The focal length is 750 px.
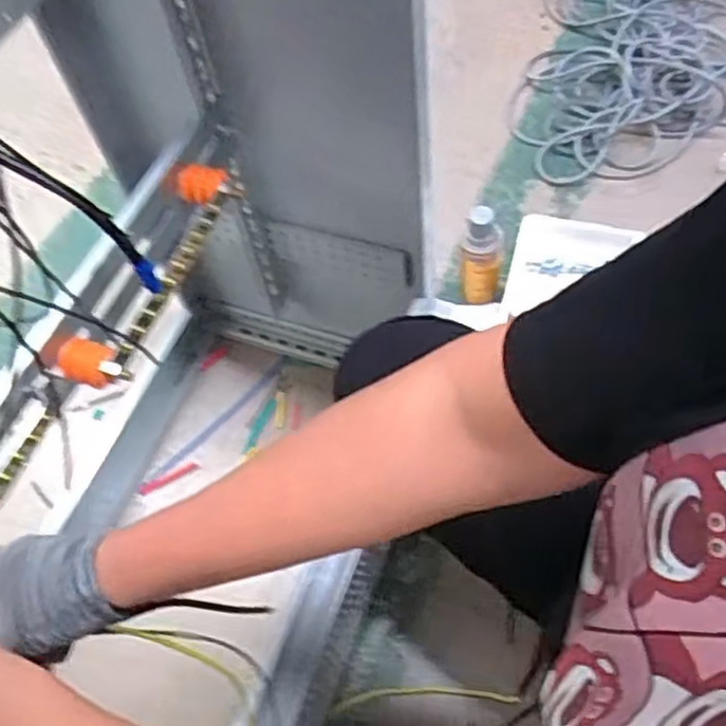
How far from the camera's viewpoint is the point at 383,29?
2.155 ft

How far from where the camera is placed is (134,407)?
100.0 centimetres

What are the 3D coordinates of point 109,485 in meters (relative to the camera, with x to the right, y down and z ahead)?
(-0.332, 0.160, 0.989)

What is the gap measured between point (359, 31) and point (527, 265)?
515 millimetres

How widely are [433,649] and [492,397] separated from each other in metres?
0.580

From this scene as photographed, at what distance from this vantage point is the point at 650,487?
268 mm

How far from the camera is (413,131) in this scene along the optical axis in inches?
29.40

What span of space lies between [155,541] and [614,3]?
1.341 m

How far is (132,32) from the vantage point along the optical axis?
704 millimetres

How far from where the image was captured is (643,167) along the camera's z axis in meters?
1.178

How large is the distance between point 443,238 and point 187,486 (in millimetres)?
530

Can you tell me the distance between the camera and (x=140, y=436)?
1.001 metres

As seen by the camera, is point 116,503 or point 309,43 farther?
point 116,503

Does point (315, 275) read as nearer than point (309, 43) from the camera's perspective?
No

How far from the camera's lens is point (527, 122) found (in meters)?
1.256

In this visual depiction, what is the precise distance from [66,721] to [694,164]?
1.128m

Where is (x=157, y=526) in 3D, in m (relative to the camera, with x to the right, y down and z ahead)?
(-0.111, 0.089, 0.410)

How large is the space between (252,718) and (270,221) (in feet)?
1.674

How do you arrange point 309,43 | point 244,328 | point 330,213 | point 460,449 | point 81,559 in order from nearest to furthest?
1. point 460,449
2. point 81,559
3. point 309,43
4. point 330,213
5. point 244,328

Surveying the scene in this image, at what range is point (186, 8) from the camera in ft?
2.045

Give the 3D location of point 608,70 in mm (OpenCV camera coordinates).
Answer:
(421, -503, 1263)

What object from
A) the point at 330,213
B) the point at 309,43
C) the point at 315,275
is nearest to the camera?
the point at 309,43

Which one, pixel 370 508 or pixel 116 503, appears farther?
pixel 116 503
